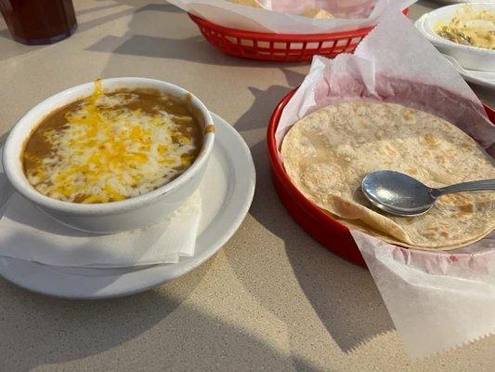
1. How far away does the red plastic basket located at (x=306, y=206) sit from the point where this was shot? [centimeters]
51.0 cm
2. Report the depth value at the second red basket located at (x=279, y=43). [centimeters]
69.0 cm
3. Can I get the width of the red plastic basket located at (x=306, y=206)? [centimeters]
18.0 cm
